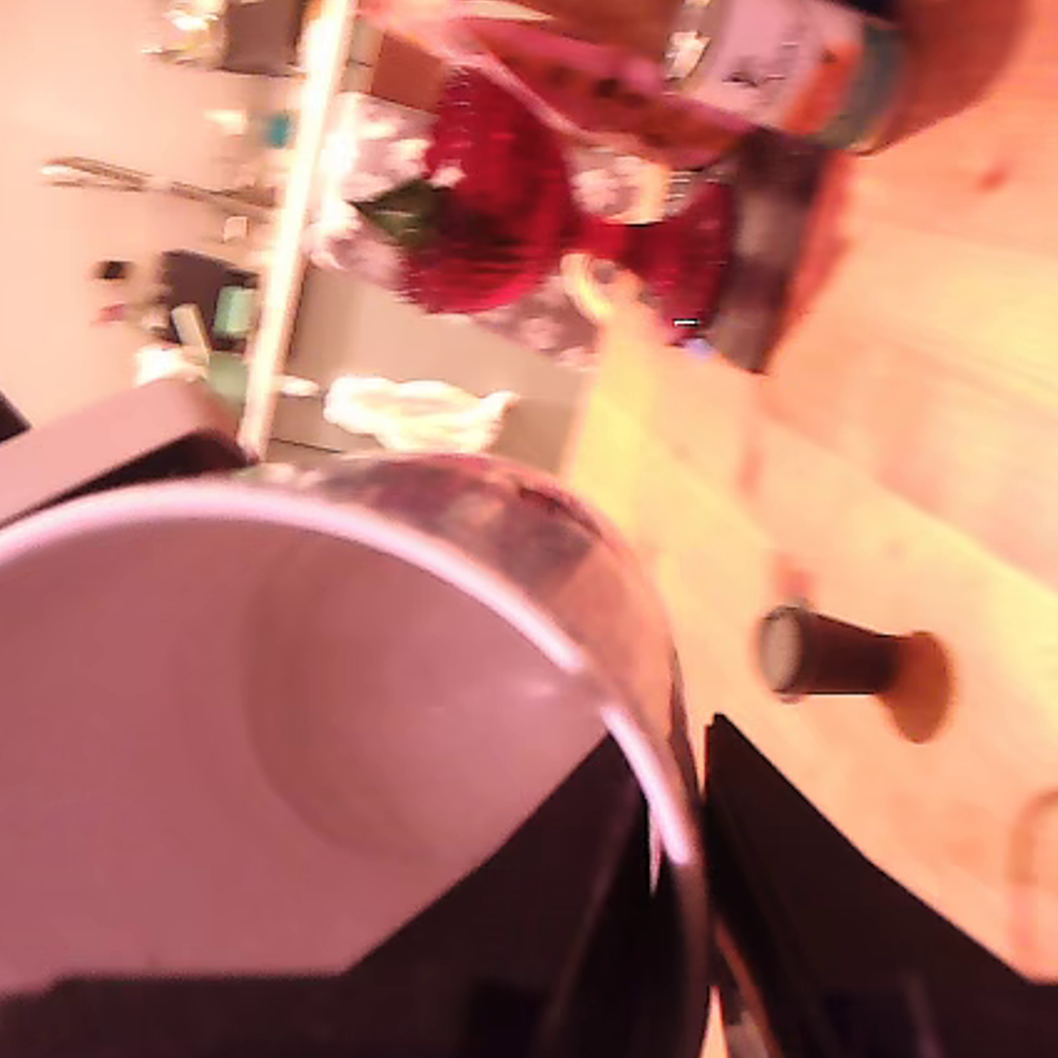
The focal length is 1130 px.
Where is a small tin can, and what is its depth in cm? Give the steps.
Pixel: (780, 58)
Edge pixels: (678, 16), (896, 102)
Apparent span = sqrt((896 - 678)**2 + (102 - 16)**2) = 234 px
Actual span ~ 9.3 cm
Depth = focal length * actual span / apparent span = 1130 * 9.3 / 234 = 44.9 cm
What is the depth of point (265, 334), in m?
1.77
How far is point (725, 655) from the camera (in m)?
0.51
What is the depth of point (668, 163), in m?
0.64
